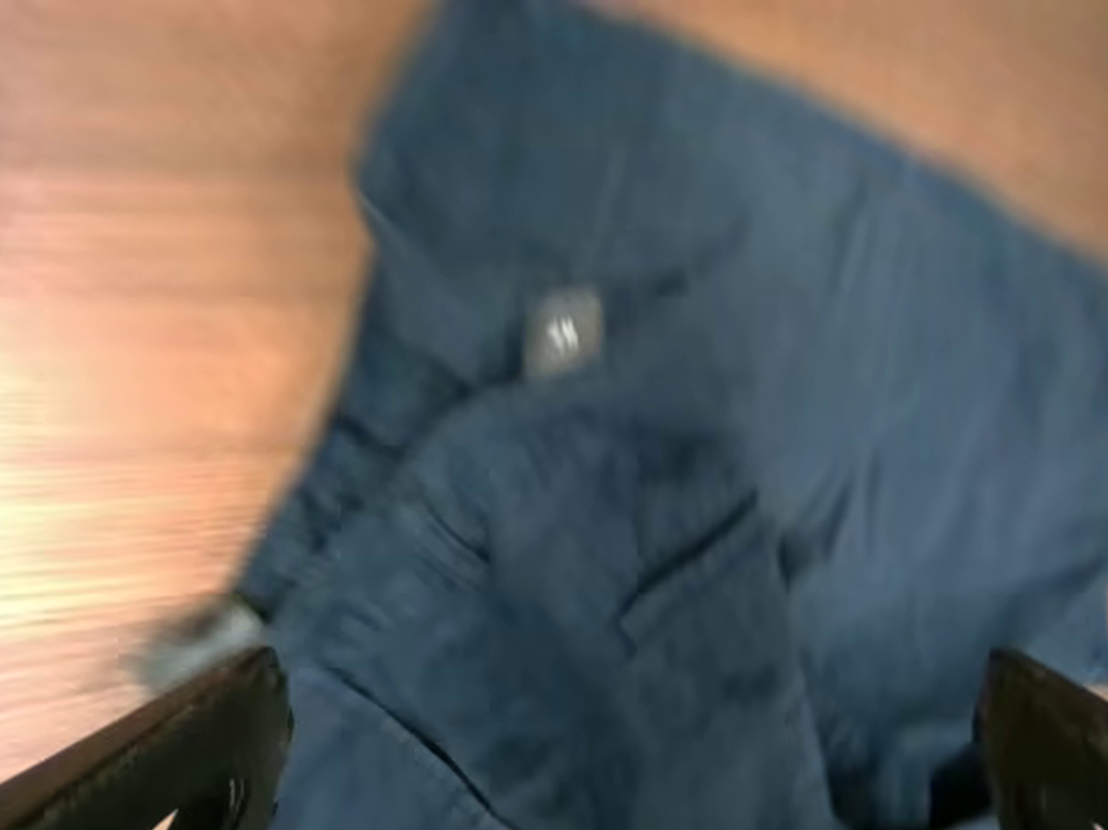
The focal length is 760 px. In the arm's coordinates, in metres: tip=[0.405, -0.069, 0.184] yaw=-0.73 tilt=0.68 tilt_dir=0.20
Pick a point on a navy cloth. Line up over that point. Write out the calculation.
Navy cloth: at (640, 583)
Spot straight below the gripper: (414, 555)
Gap right in the image: about 0.070 m
Gap up in the image: about -0.009 m
Image right, in the arm's axes = (cos(yaw), sin(yaw)) = (cos(-0.73), sin(-0.73)) = (0.745, -0.667)
Image up, in the arm's axes = (-sin(yaw), cos(yaw)) = (0.667, 0.745)
Move = gap right * image right + gap up * image up = 0.070 * (0.745, -0.667) + (-0.009) * (0.667, 0.745) = (0.046, -0.053) m
New position = tip + move = (0.405, -0.069) + (0.046, -0.053) = (0.451, -0.122) m
Distance to move = sqrt(0.046^2 + (-0.053)^2) = 0.070 m
Already lined up (within 0.02 m)? 0.070 >= 0.02, so no
